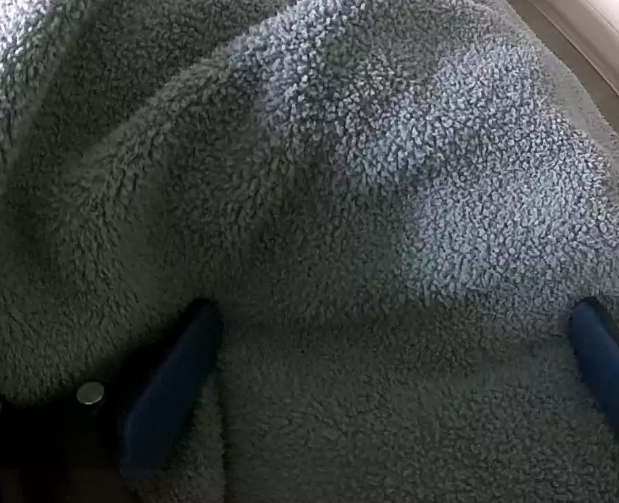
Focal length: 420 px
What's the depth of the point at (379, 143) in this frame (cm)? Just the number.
9.3
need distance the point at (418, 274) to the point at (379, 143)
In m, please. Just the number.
0.033
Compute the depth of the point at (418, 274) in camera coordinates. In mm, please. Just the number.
100
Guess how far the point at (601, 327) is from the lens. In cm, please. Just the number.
8.1
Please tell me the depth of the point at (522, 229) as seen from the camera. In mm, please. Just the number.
93
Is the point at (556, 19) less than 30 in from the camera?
no
